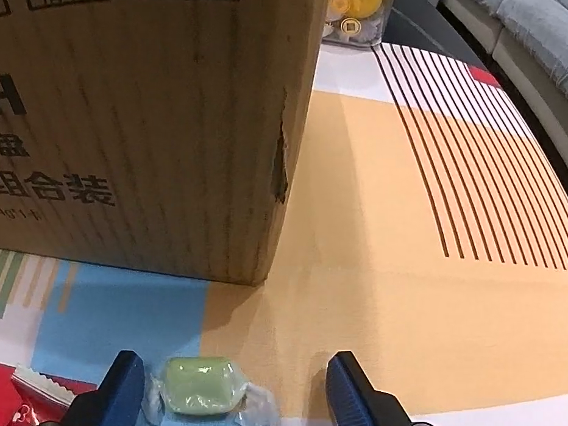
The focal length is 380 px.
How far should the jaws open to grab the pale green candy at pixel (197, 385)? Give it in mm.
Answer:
The true width of the pale green candy at pixel (197, 385) is 27mm.
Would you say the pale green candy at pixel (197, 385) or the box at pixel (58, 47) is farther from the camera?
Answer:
Comparing the box at pixel (58, 47) and the pale green candy at pixel (197, 385), the more distant object is the pale green candy.
